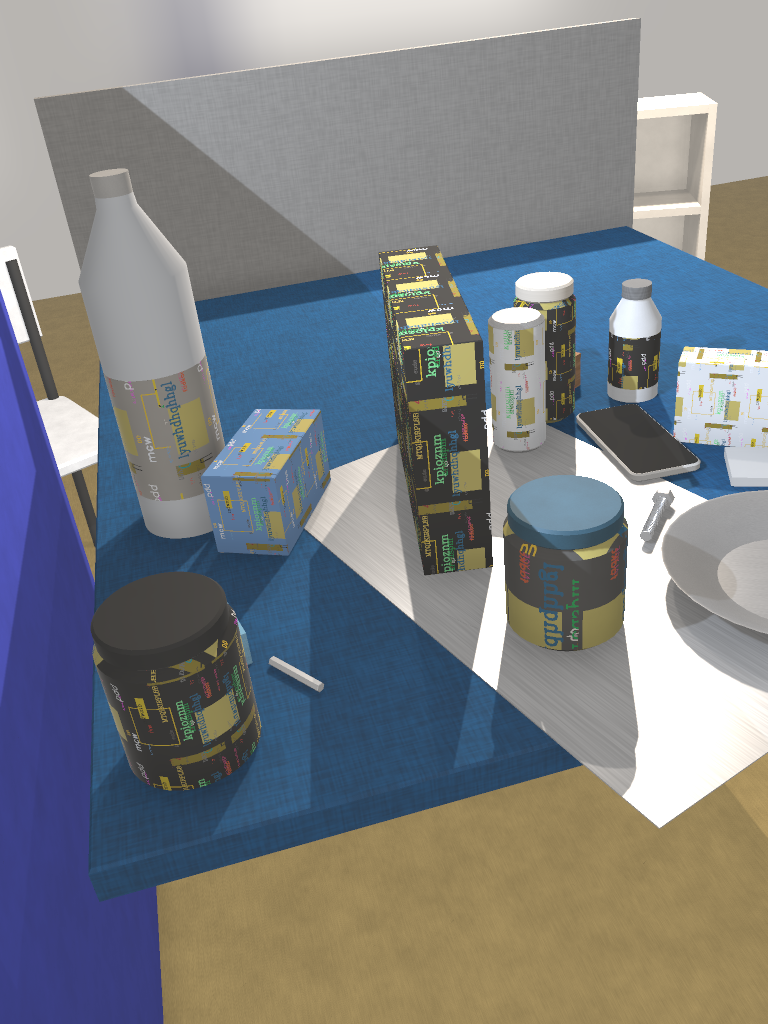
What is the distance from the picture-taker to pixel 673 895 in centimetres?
148.0

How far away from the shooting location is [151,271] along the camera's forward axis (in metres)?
0.716

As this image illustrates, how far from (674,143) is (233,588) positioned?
5.762ft

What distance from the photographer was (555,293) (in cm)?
87.9

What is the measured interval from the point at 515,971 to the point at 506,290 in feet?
3.390

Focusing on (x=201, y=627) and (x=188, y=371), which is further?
(x=188, y=371)

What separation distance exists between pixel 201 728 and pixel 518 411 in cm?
46.8

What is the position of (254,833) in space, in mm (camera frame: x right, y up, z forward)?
(-77, -192, 543)

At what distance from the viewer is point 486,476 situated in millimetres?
696

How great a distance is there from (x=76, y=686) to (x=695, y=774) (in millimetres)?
980

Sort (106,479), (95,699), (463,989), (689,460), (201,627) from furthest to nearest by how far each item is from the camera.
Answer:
(463,989), (106,479), (689,460), (95,699), (201,627)

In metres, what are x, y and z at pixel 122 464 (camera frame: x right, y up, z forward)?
(-0.279, 0.051, 0.973)

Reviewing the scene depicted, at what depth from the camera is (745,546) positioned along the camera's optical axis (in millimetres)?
724

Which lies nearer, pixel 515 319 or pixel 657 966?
pixel 515 319

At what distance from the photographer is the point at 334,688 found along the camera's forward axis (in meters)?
0.636

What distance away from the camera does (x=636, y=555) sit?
73.5 cm

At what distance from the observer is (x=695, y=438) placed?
0.883m

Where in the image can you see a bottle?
(151, 358)
